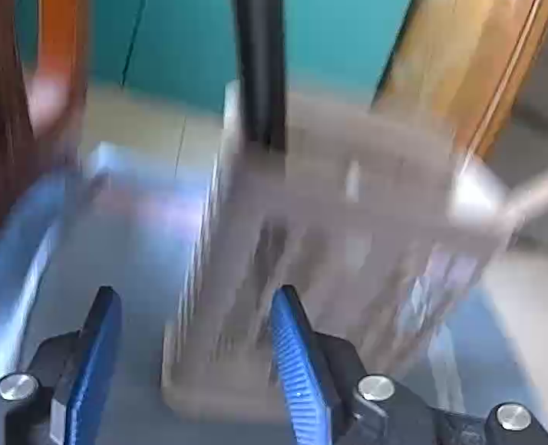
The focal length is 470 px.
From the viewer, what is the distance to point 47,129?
0.875 ft

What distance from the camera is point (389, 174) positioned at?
0.862 feet

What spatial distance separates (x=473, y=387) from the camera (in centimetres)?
35.5

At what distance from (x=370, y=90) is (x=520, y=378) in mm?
1419

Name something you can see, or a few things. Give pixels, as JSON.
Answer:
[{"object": "black utensil", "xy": [252, 46]}, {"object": "white perforated utensil basket", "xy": [327, 255]}]

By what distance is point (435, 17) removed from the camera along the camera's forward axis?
1375mm

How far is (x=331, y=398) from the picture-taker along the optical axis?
0.079m

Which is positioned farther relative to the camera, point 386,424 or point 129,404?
point 129,404

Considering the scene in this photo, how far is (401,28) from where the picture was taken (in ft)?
5.054

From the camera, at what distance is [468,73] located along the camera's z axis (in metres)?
1.141

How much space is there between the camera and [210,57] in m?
1.528

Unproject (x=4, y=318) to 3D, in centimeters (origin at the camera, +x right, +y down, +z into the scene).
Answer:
(-16.8, 6.5, 26.1)

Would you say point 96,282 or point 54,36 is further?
point 96,282

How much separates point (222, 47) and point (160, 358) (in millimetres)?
1397

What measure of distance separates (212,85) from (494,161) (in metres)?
1.121

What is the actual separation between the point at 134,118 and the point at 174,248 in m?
1.230

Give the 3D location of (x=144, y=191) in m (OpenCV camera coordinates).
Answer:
(-0.126, -0.030, 0.447)

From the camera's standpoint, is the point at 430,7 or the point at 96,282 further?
the point at 430,7
